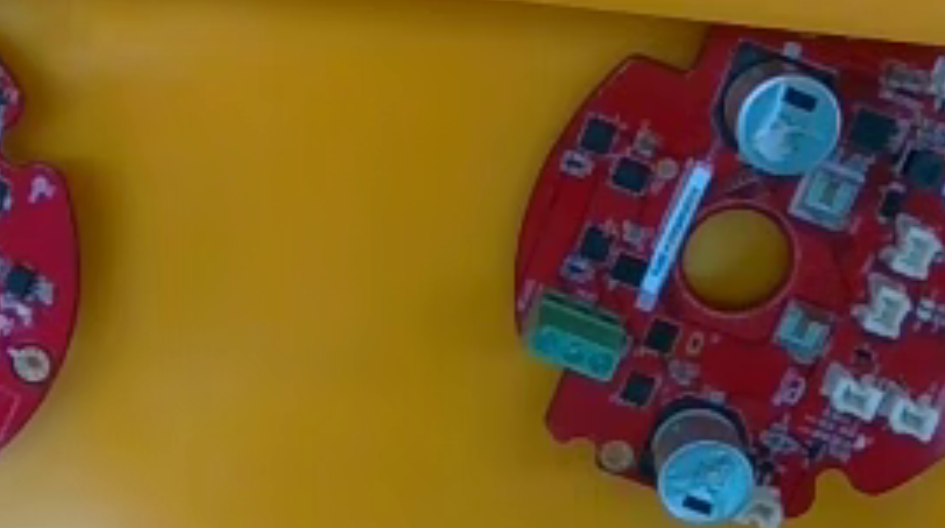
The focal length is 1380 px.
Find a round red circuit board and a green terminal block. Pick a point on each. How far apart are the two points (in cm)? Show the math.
Round red circuit board: at (908, 288), depth ≈ 23.6 cm
Green terminal block: at (568, 333), depth ≈ 23.1 cm
Difference in the image plane ≈ 6.0 cm
Depth difference = 23.6 - 23.1 = 0.5 cm
Straight-line distance = sqrt(difference in the image plane^2 + depth difference^2) = sqrt(6.0^2 + 0.5^2) = 6.0 cm
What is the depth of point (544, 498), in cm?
26.3
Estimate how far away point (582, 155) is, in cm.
23.5
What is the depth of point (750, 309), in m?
0.241
